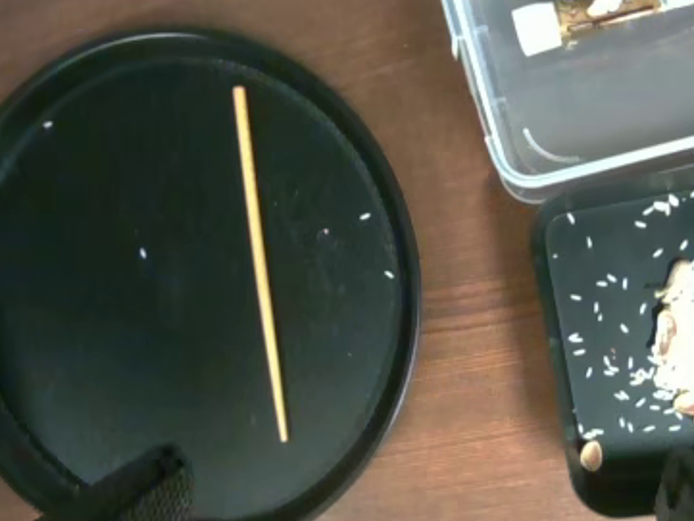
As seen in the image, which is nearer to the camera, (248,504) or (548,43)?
(548,43)

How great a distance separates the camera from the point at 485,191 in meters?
0.39

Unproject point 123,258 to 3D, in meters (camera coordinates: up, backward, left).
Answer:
(0.002, -0.467, 0.157)

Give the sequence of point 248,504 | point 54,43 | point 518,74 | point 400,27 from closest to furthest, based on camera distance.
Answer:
point 518,74
point 400,27
point 248,504
point 54,43

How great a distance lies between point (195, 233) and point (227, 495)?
0.18 meters

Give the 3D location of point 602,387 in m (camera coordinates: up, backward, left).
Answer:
(-0.079, -0.370, -0.158)

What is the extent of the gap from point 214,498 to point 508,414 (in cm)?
21.4

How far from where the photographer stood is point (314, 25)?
42.8cm

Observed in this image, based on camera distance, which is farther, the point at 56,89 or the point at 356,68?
the point at 56,89

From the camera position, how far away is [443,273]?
0.40 meters

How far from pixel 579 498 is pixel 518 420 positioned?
0.06 metres

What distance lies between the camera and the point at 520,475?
1.277ft

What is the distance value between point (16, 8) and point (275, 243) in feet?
0.91

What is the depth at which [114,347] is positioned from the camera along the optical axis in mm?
471

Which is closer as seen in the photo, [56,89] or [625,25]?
[625,25]

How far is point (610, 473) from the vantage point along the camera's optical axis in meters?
0.37

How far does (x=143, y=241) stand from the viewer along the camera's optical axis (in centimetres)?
46.2

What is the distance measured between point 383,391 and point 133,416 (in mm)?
186

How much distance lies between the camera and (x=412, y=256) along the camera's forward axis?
1.278 ft

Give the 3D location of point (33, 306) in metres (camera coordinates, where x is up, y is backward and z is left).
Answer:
(-0.034, -0.491, 0.229)

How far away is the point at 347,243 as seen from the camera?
0.42 m

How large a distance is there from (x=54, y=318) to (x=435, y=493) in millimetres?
303

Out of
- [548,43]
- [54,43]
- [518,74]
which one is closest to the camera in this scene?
[548,43]
